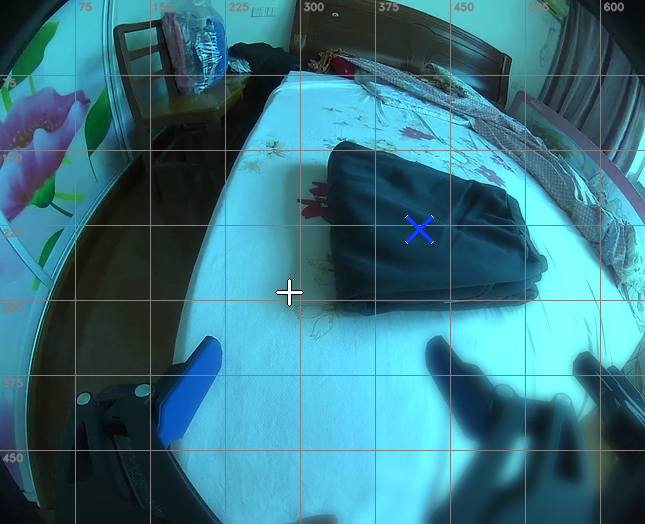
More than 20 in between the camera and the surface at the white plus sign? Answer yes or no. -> no
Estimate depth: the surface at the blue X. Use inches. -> 9.4 in
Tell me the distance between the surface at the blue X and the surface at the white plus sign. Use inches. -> 5.7 in
